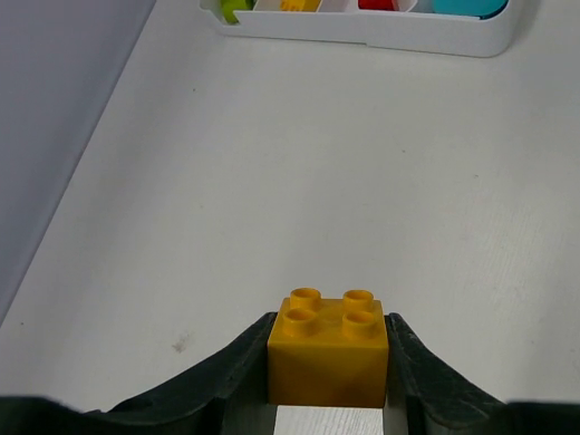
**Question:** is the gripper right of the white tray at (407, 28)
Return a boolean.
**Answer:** false

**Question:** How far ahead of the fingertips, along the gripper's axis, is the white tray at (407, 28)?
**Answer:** 0.328 meters

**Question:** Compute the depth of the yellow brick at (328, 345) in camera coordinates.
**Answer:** 0.110 meters

